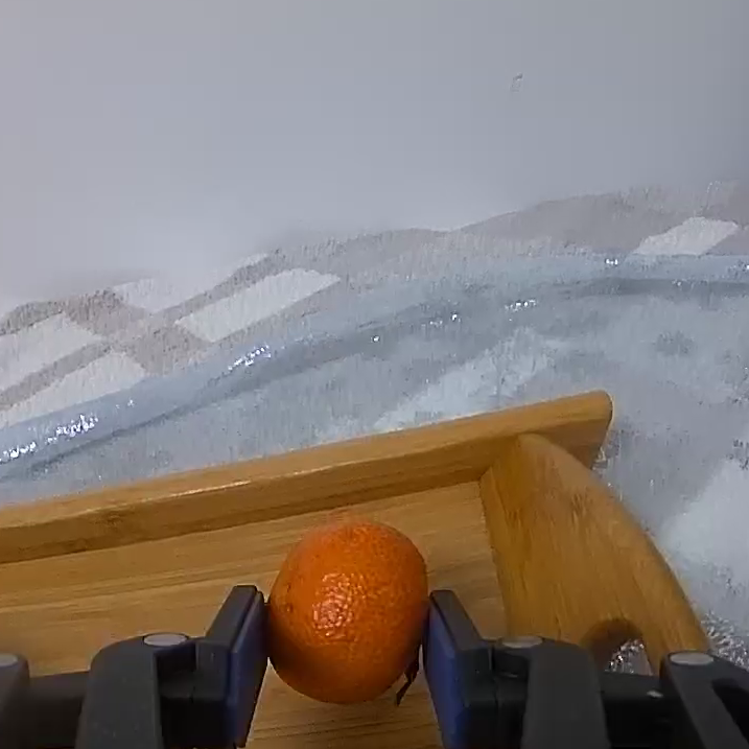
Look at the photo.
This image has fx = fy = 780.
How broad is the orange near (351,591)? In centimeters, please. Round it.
~3 cm
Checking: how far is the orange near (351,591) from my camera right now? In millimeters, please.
~129 mm
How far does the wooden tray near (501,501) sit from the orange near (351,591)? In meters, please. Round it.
~0.10 m
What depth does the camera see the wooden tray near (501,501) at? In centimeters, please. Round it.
~22 cm
